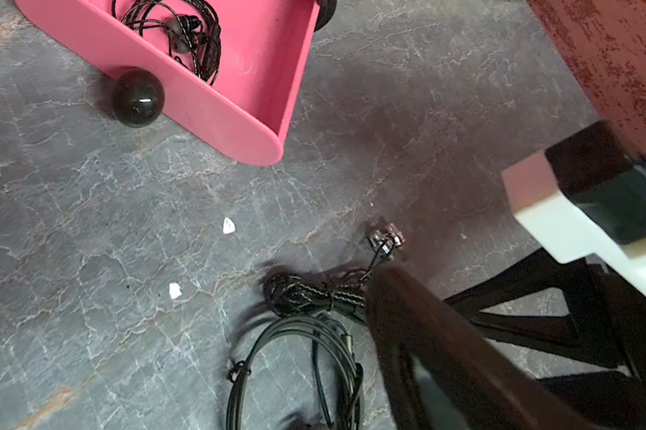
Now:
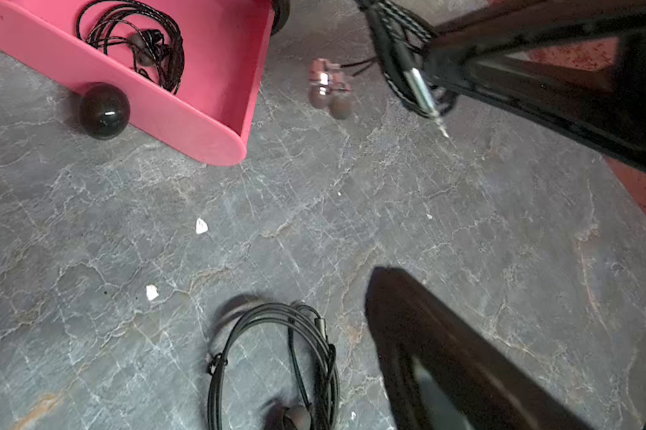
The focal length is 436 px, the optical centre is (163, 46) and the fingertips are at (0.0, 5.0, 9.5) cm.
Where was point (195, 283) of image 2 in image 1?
[220, 285]
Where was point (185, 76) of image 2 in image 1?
[221, 67]
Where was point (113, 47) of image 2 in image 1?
[149, 31]
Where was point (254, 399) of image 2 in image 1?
[274, 412]
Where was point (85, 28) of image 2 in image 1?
[121, 8]
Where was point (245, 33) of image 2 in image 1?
[287, 28]
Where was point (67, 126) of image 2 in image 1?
[97, 109]
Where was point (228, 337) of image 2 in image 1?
[252, 346]
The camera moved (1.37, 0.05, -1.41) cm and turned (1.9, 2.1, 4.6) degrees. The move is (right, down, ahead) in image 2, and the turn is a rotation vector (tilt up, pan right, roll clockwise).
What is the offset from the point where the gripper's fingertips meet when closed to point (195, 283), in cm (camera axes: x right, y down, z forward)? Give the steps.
Same point in image 1: (220, 285)
Lens distortion: small, but non-square pixels can throw off triangulation
Estimated depth ~ 24.9 cm
Right of the camera ~ 1.8 cm
Down from the camera ~ 12.7 cm
Offset = (right, down, depth) - fingertips = (1.8, 12.7, 24.9) - (0.0, 5.0, 9.5) = (1.8, 7.7, 15.4) cm
Between the fingers? no
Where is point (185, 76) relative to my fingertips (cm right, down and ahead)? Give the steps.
Same point in image 1: (221, 67)
Lens distortion: small
With the camera's turn undone = (221, 67) rotated by (-1.9, -2.1, -4.6) degrees = (207, 77)
Shift in x = 207 - 185 = 22 px
Pixels from centre = 207 - 163 = 44 px
Depth = (focal length * move right - pixels from centre * move ahead) / shift = (436 * 1.37 - 44 * (-1.41)) / 22 = (597.32 - (-62.04)) / 22 = 659.36 / 22 = 30.0 cm
Right of the camera ~ 1.5 cm
Down from the camera ~ 1.9 cm
Offset = (right, down, depth) - fingertips = (1.5, 1.9, 30.0) - (0.0, 5.0, 9.5) = (1.5, -3.1, 20.5) cm
Between the fingers? no
